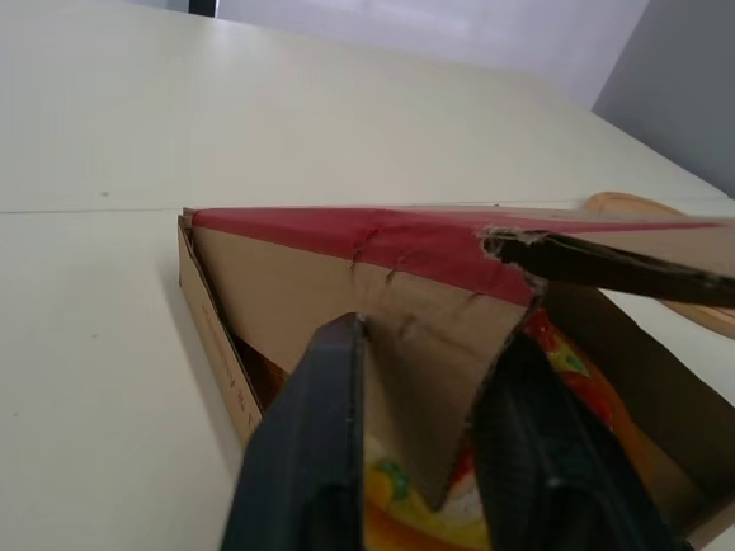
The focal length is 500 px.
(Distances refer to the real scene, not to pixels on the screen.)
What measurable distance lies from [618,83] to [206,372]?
0.908 meters

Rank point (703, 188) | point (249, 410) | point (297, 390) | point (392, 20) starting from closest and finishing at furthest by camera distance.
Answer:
1. point (297, 390)
2. point (249, 410)
3. point (703, 188)
4. point (392, 20)

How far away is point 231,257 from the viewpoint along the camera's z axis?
17.0cm

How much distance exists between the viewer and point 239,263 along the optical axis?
0.166 meters

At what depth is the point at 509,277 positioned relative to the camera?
0.067 meters

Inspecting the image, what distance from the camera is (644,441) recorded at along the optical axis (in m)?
0.228

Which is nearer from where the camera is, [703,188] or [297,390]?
[297,390]

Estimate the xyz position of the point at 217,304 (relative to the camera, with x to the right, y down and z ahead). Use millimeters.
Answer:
(-56, 11, 186)

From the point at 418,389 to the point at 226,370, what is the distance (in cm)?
11.1

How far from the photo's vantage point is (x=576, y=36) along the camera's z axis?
845mm

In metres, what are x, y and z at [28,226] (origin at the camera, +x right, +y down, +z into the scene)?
(-0.160, -0.023, 0.235)

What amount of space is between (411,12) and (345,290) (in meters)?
0.812

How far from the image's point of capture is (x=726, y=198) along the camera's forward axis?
2.099 ft

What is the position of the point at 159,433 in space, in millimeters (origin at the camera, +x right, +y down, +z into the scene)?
(-73, 55, 174)

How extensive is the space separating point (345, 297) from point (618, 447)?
0.058 meters

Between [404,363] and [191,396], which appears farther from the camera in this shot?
[191,396]

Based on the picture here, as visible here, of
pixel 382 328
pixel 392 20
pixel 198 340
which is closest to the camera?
pixel 382 328

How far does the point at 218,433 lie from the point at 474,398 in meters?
0.135

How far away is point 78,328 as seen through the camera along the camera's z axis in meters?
0.198

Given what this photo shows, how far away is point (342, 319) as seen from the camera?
0.297 feet

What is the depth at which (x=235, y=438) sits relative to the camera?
0.180 m

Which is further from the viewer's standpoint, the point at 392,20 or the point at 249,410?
the point at 392,20

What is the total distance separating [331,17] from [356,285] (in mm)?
788
